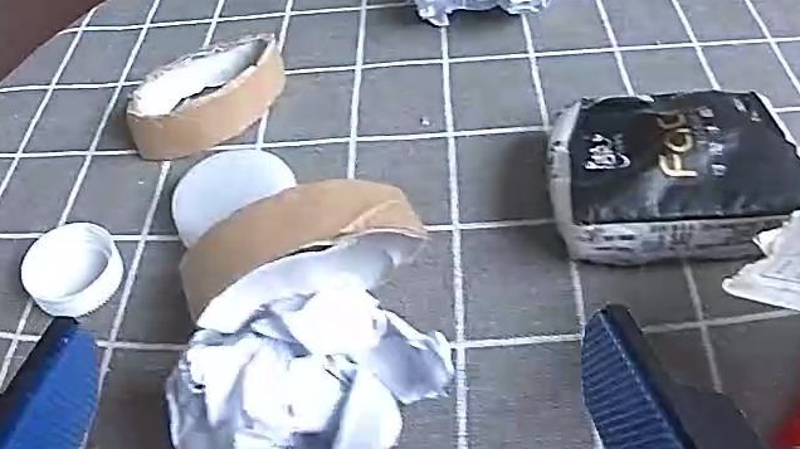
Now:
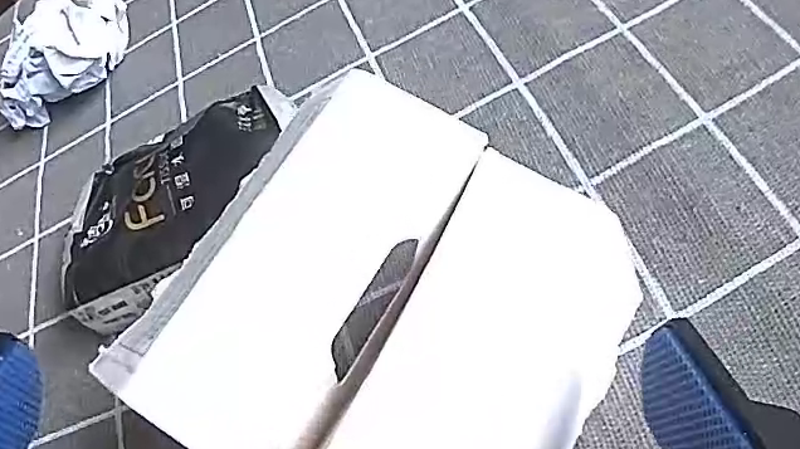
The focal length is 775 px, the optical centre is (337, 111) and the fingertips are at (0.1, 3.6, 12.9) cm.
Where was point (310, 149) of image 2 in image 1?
out of view
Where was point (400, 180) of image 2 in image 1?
out of view
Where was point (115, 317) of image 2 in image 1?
[620, 246]
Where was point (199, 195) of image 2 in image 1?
[731, 167]
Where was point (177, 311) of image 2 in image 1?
out of view
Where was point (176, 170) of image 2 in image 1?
[711, 137]
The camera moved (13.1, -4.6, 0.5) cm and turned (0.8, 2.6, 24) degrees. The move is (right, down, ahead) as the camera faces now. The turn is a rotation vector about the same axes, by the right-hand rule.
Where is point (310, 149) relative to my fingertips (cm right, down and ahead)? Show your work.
Same point in image 1: out of view, so can't triangulate
Estimated depth ≈ 14.0 cm
Right of the camera = (x - centre x) × depth / focal length = (310 - 337) × 14.0 / 775 = -0.5 cm
Down from the camera = (y - centre y) × depth / focal length = (149 - 111) × 14.0 / 775 = 0.7 cm
Offset = (right, down, depth) - fingertips = (-0.5, 0.7, 14.0) - (0.1, 3.6, 12.9) = (-0.6, -2.9, 1.1) cm
If I closed now, would that point be between the fingertips? no
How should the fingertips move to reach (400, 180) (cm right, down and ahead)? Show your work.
Same point in image 1: out of view, so can't triangulate
Estimated depth ≈ 13.6 cm
Right of the camera = (x - centre x) × depth / focal length = (400 - 337) × 13.6 / 775 = 1.1 cm
Down from the camera = (y - centre y) × depth / focal length = (180 - 111) × 13.6 / 775 = 1.2 cm
Offset = (right, down, depth) - fingertips = (1.1, 1.2, 13.6) - (0.1, 3.6, 12.9) = (1.0, -2.4, 0.7) cm
If I closed now, would that point be between the fingertips? no
